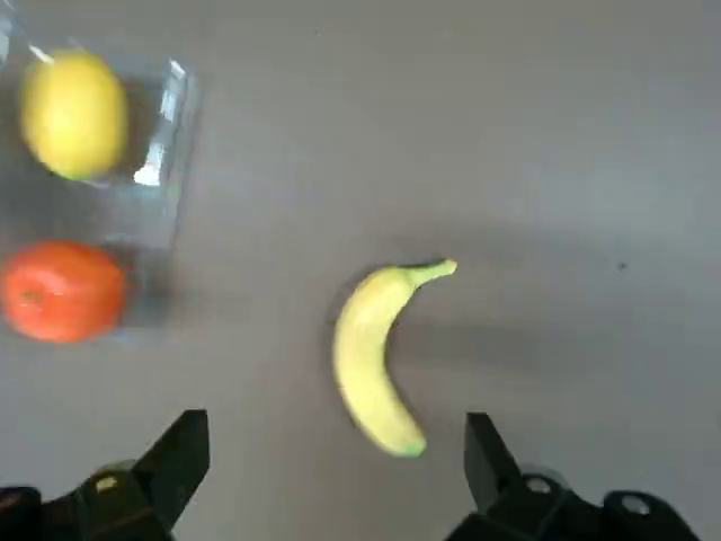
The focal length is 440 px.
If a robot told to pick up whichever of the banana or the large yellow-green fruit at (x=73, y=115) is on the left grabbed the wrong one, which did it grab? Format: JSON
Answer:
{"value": "the banana"}
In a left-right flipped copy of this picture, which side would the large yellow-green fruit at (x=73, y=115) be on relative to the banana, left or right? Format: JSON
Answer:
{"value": "right"}
